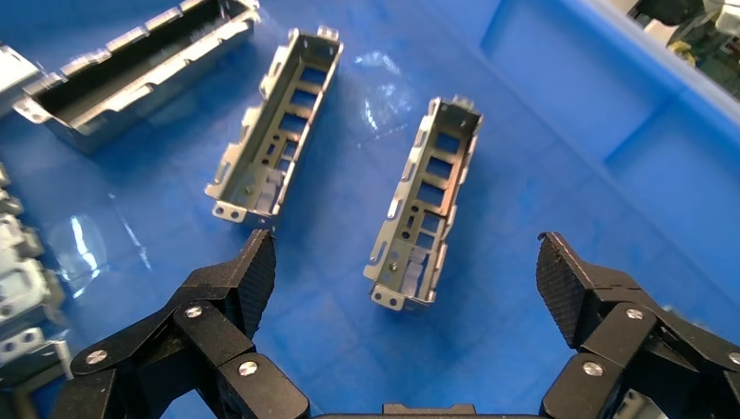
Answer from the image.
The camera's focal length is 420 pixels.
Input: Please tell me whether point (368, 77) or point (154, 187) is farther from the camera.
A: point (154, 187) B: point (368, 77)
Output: B
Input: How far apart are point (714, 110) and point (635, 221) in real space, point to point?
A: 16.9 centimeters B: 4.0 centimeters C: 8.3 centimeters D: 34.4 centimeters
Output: C
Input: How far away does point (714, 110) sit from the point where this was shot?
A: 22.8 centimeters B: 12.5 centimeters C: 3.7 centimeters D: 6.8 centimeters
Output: A
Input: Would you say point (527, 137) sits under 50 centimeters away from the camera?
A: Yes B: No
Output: A
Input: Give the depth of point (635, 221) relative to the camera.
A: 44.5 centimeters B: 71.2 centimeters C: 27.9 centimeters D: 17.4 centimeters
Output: C
